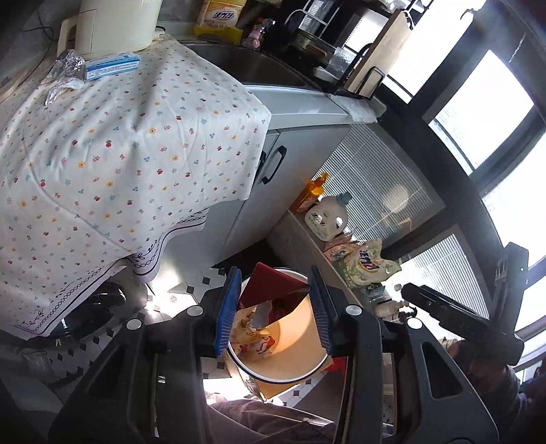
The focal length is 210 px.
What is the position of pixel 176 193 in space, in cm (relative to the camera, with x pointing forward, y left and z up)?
(27.9, 13.7, 3.7)

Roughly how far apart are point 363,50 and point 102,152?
0.58 m

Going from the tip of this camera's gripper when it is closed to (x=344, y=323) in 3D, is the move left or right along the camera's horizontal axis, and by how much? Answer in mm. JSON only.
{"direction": "right", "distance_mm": 28}

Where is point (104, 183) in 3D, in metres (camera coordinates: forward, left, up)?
(0.180, 0.192, 0.040)

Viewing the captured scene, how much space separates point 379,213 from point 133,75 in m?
0.91

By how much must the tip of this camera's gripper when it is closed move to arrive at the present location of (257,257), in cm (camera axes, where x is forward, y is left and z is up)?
(101.3, 8.0, -18.1)

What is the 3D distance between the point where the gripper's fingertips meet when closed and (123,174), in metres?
0.20

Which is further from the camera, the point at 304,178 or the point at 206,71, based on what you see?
the point at 304,178

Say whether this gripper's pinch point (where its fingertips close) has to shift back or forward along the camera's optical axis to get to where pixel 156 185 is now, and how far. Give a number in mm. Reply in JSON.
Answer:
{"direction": "forward", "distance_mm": 108}

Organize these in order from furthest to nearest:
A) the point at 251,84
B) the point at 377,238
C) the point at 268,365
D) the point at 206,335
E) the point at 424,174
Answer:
the point at 377,238 → the point at 424,174 → the point at 268,365 → the point at 251,84 → the point at 206,335

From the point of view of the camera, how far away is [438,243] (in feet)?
2.05

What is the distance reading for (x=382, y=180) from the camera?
2.401ft

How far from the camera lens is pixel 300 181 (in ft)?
2.42

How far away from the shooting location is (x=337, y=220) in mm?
866

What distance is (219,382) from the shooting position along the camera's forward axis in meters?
0.76

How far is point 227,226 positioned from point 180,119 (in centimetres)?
46.7

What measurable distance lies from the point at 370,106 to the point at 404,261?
25.27 inches

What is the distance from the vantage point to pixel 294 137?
44.1 cm

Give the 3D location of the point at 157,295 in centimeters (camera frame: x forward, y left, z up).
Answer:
(84.4, 55.0, -36.9)

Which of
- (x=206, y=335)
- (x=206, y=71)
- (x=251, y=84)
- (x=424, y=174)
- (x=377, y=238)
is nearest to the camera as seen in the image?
(x=206, y=335)

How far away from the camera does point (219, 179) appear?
335 millimetres

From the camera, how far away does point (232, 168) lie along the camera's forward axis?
0.34 m

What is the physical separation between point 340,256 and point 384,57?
0.79 m

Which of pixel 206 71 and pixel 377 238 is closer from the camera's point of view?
pixel 206 71

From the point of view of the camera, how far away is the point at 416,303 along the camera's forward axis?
16.3cm

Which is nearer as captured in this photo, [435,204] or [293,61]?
[293,61]

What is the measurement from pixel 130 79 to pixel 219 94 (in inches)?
6.57
